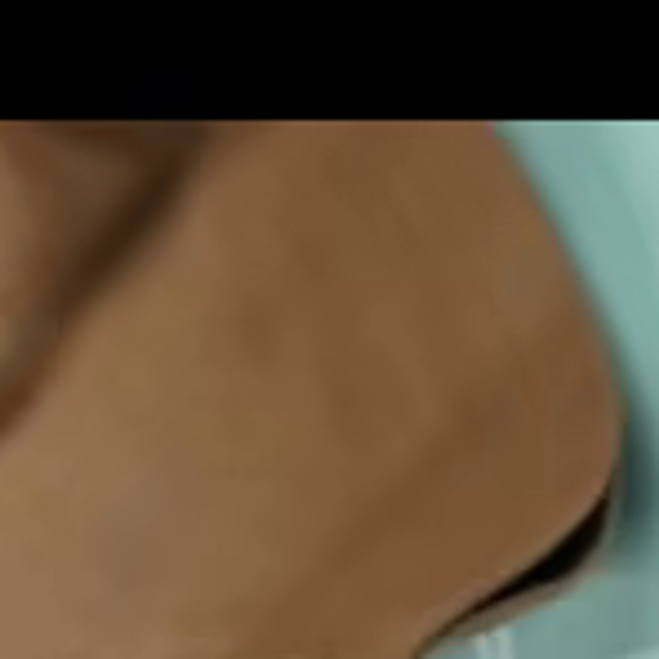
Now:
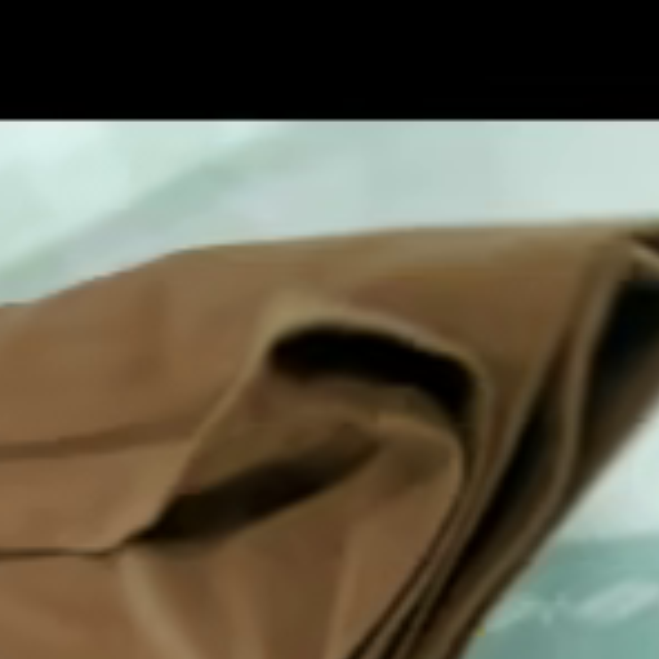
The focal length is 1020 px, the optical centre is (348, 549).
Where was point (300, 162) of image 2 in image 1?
out of view
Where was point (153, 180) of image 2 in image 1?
out of view
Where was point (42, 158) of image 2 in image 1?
out of view
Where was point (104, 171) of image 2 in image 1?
out of view
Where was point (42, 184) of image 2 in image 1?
out of view
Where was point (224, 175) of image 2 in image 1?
out of view
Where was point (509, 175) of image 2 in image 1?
out of view
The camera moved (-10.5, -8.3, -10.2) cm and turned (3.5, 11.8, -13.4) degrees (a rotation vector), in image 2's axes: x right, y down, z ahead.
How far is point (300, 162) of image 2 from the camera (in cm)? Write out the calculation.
Match in image 1: out of view, so can't triangulate
Depth ≈ 29.7 cm
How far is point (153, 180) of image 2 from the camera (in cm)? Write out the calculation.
Match in image 1: out of view, so can't triangulate
Depth ≈ 32.8 cm
